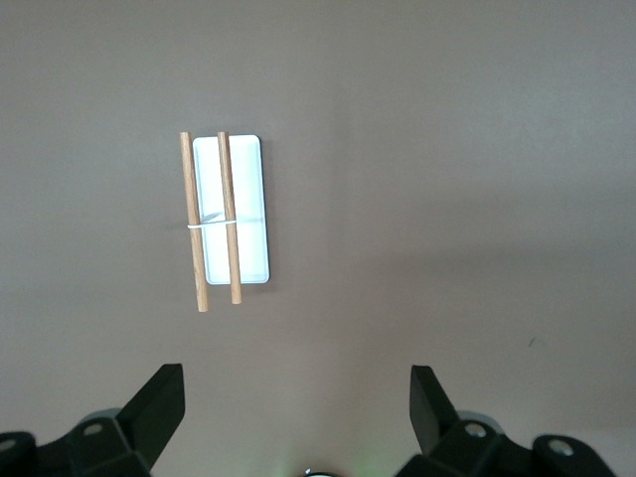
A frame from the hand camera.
I need to know which is nearer the camera, point column 365, row 24 or point column 434, row 385.
point column 434, row 385
I need to know which is nearer the camera, point column 71, row 403 or point column 594, row 34.
point column 594, row 34
How far does point column 30, row 372 lie from the point of view of this shot?
70 centimetres
Taking depth into account, what's the distance between point column 33, row 199 and point column 365, row 24?
61 centimetres
How far back from the lens is point column 33, row 199?
64 centimetres
How far are point column 434, row 385 and point column 30, row 372 from each other?
83 centimetres
